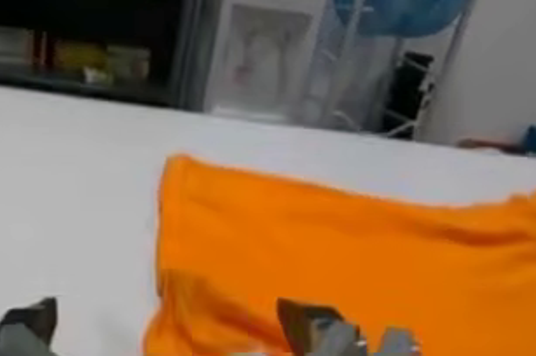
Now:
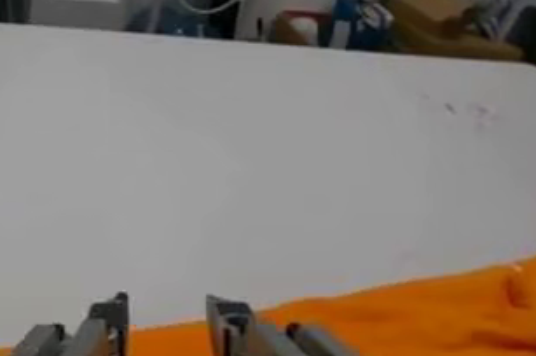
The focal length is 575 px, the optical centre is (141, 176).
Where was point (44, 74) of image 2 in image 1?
[225, 156]
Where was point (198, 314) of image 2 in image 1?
out of view
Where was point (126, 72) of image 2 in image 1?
[308, 162]
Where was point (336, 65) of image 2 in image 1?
out of view
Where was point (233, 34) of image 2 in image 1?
hidden
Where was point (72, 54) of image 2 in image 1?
[252, 142]
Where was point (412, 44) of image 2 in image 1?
out of view
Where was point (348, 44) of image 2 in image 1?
out of view
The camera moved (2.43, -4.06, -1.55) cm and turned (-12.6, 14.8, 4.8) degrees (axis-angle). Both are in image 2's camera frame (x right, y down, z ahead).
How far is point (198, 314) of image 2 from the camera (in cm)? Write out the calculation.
In image 1: out of view, so can't triangulate
Estimated depth ~ 33.6 cm
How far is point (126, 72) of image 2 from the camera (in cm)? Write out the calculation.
In image 1: (308, 162)
Lens distortion: small
Corrected for the turn = (308, 162) rotated by (12.6, -14.8, -4.8) degrees = (150, 27)
Shift in y = 27 - 72 = -45 px
Pixels from centre = 27 - 176 = -149 px
Depth = (focal length * move down - pixels from centre * move ahead) / shift = (575 * (-4.06) - (-149) * (-1.55)) / (-45) = (-2334.5 - 230.95) / (-45) = -2565.45 / (-45) = 57.0 cm
